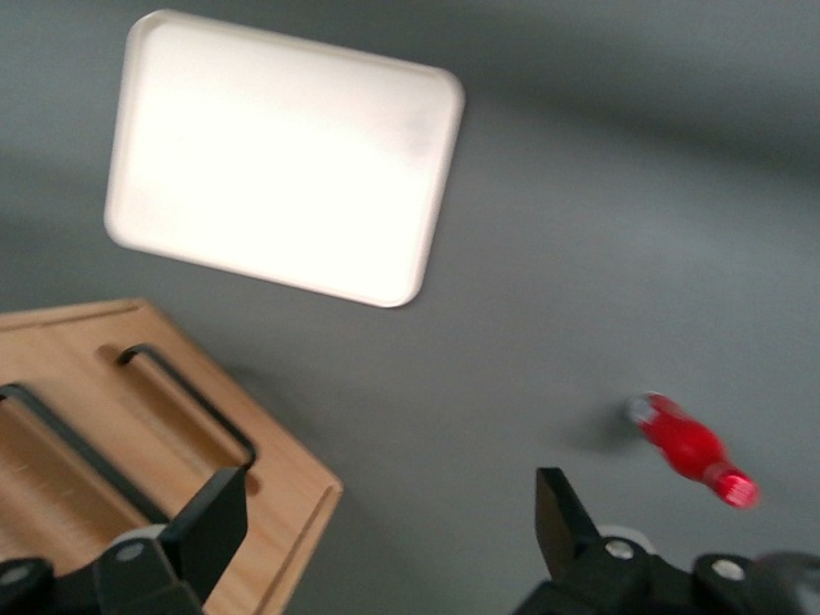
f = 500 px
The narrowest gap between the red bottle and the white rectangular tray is 10.9 inches.
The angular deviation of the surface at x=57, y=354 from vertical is 1 deg.
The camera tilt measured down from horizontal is 81 deg.
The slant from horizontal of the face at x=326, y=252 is 0 deg.
